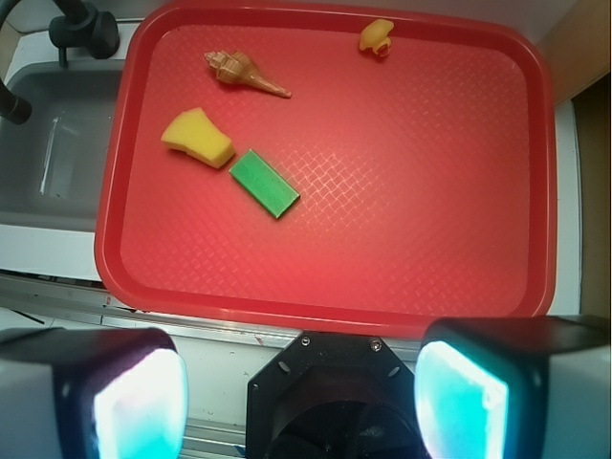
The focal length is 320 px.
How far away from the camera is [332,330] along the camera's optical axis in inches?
11.45

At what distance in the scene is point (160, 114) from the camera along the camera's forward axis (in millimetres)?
329

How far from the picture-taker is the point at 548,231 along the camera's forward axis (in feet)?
0.965

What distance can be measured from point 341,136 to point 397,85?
3.27 inches

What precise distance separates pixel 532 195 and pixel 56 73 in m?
0.566

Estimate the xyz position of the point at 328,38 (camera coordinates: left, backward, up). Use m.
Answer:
(-0.041, -0.335, 0.213)

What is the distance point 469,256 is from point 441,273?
0.035 metres

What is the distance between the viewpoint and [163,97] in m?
0.331

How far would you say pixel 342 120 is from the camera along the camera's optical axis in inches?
12.73

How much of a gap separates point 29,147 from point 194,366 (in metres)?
0.326

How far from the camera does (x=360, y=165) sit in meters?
0.319

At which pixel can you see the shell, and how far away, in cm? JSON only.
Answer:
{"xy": [244, 73], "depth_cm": 31.6}

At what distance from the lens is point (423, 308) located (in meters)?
0.304

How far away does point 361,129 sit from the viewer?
0.322 m

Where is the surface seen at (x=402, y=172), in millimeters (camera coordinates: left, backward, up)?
(-113, -318, 62)
